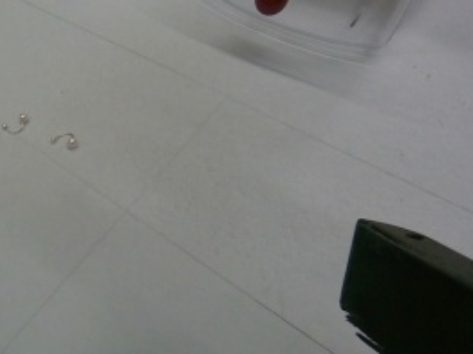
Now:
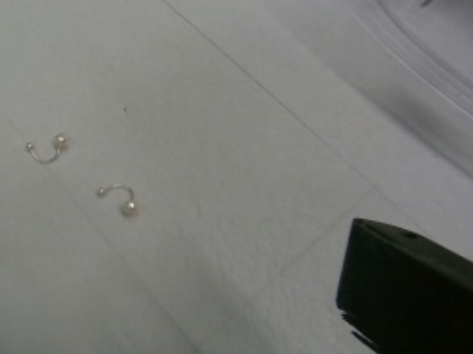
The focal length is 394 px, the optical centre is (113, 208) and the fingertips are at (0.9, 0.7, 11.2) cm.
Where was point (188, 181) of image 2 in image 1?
[107, 121]
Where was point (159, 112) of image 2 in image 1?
[83, 88]
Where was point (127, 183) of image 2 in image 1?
[68, 131]
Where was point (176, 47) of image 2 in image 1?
[88, 50]
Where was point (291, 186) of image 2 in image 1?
[173, 108]
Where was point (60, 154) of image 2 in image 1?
[24, 126]
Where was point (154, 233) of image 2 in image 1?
[90, 154]
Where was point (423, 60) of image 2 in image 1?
[251, 19]
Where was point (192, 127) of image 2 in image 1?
[105, 91]
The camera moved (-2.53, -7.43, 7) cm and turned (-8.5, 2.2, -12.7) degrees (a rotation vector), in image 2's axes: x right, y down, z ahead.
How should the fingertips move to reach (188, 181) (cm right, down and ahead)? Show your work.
In image 1: (107, 121)
Lens distortion: small
With the camera's turn undone = (107, 121) rotated by (8.5, -2.2, 12.7) degrees = (118, 57)
Shift in y = 57 - 181 = -124 px
Pixels from centre = 57 - 208 = -151 px
Depth = (focal length * move down - pixels from centre * move ahead) / shift = (394 * (-7.43) - (-151) * 7) / (-124) = (-2927.42 - (-1057)) / (-124) = -1870.42 / (-124) = 15.1 cm
Right of the camera = (x - centre x) * depth / focal length = (188 - 113) * 15.1 / 394 = 2.9 cm
Down from the camera = (y - centre y) * depth / focal length = (181 - 208) * 15.1 / 394 = -1.0 cm
From the fingertips = (right, down, depth) - fingertips = (2.9, -1.0, 15.1) - (0.9, 0.7, 11.2) = (2.0, -1.7, 3.9) cm
Between the fingers? no
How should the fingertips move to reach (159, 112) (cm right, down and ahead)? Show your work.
In image 1: (83, 88)
Lens distortion: small
With the camera's turn undone = (83, 88) rotated by (8.5, -2.2, 12.7) degrees = (101, 15)
Shift in y = 15 - 112 = -97 px
Pixels from centre = 15 - 208 = -193 px
Depth = (focal length * move down - pixels from centre * move ahead) / shift = (394 * (-7.43) - (-193) * 7) / (-97) = (-2927.42 - (-1351)) / (-97) = -1576.42 / (-97) = 16.3 cm
Right of the camera = (x - centre x) * depth / focal length = (159 - 113) * 16.3 / 394 = 1.9 cm
Down from the camera = (y - centre y) * depth / focal length = (112 - 208) * 16.3 / 394 = -4.0 cm
From the fingertips = (right, down, depth) - fingertips = (1.9, -4.0, 16.3) - (0.9, 0.7, 11.2) = (1.0, -4.7, 5.1) cm
Between the fingers? no
